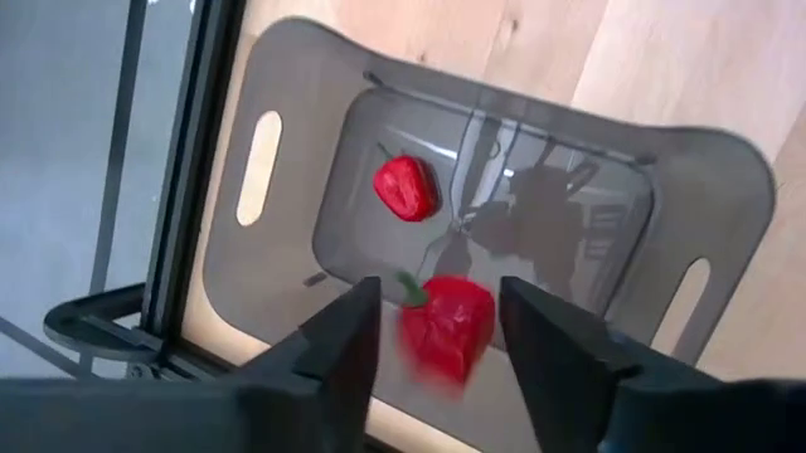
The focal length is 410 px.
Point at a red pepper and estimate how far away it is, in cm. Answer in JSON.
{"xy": [404, 184], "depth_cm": 21.1}
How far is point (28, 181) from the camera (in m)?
1.534
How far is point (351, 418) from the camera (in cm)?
7.3
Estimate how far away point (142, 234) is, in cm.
136.4
